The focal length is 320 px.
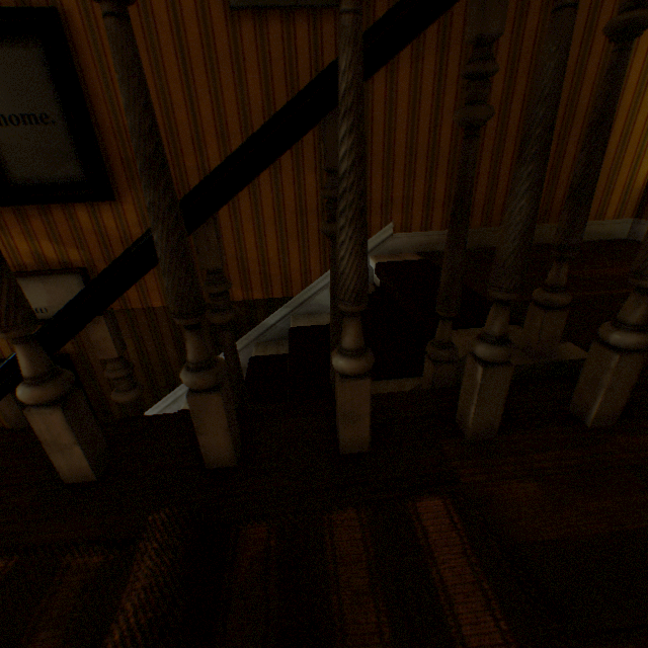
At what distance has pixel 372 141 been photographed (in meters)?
2.25

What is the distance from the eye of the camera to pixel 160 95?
203 centimetres

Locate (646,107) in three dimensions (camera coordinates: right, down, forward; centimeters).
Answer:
(231, -155, 232)

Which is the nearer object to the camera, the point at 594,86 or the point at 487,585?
the point at 487,585

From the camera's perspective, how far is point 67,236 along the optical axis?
233 cm

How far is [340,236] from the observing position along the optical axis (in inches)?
24.3

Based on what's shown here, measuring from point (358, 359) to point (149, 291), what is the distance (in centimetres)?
238

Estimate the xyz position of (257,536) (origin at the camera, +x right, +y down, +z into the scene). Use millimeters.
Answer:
(-130, 414, 633)

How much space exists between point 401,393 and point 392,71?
2134 millimetres

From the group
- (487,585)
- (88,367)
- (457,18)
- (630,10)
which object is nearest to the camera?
(487,585)

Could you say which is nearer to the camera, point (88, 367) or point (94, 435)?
point (94, 435)

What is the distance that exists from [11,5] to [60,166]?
2.63ft

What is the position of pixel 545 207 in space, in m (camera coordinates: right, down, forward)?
(1.75, -0.93, 2.56)

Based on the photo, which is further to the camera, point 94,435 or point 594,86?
point 594,86

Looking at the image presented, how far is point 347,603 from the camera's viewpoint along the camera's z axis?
21.0 inches

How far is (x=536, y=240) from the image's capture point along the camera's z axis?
2.67 meters

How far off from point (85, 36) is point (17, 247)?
146 cm

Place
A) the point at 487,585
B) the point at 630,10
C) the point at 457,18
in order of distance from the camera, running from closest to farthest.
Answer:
1. the point at 487,585
2. the point at 630,10
3. the point at 457,18

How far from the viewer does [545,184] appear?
2490 millimetres

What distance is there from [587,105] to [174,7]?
9.05 ft

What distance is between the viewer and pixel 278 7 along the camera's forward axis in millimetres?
1875

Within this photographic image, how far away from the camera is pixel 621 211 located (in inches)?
104

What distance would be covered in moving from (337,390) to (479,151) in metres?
2.37
